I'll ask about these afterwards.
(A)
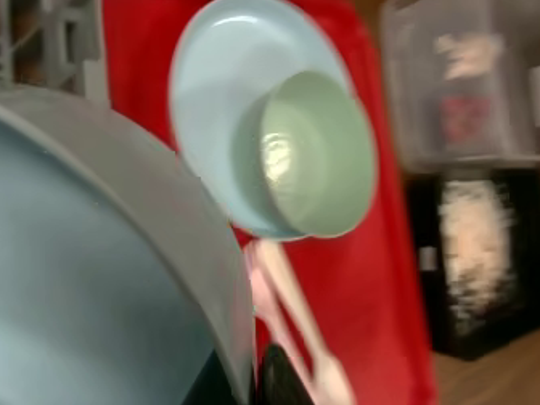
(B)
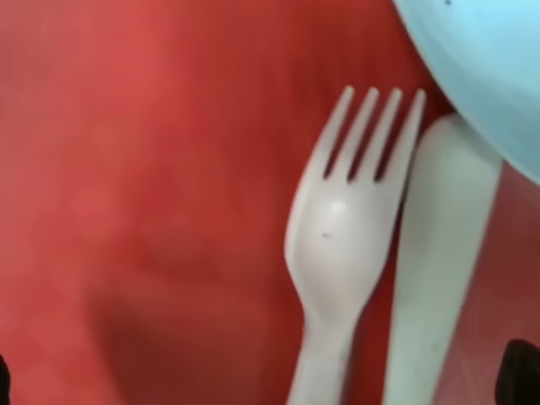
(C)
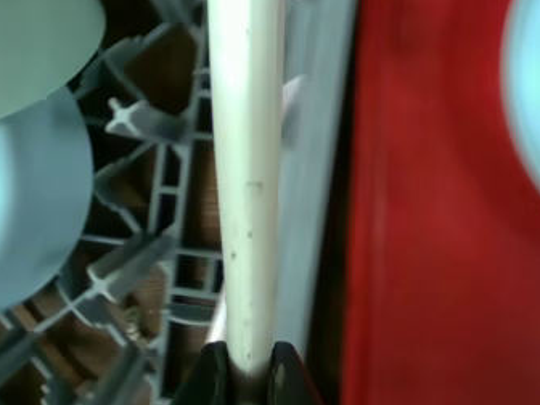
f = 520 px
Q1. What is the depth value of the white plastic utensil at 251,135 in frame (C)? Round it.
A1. 3 in

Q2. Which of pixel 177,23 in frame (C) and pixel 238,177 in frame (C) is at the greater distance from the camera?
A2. pixel 177,23 in frame (C)

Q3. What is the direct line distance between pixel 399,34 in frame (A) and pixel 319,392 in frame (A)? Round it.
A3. 14 in

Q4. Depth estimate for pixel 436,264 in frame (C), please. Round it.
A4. 10 in

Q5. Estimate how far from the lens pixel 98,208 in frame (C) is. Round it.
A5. 9 in

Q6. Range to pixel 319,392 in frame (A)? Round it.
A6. 16 in

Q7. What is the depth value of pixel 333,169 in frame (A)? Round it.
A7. 17 in

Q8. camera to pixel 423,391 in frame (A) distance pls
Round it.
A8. 19 in

